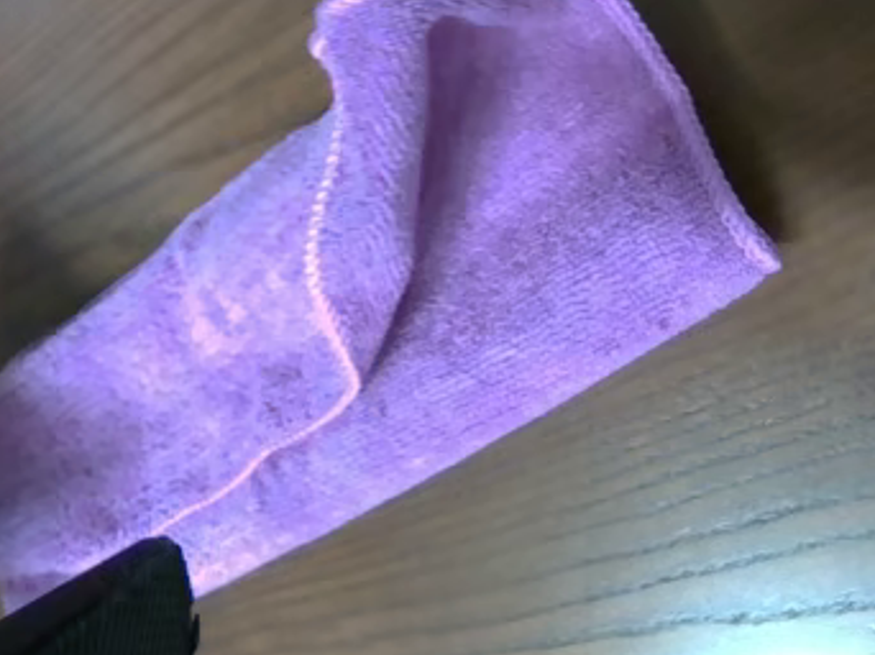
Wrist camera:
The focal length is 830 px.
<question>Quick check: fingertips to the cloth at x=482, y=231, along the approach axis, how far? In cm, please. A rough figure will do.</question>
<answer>12 centimetres ahead.</answer>
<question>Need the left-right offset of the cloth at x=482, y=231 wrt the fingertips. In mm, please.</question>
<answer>That's 15 millimetres to the left.</answer>
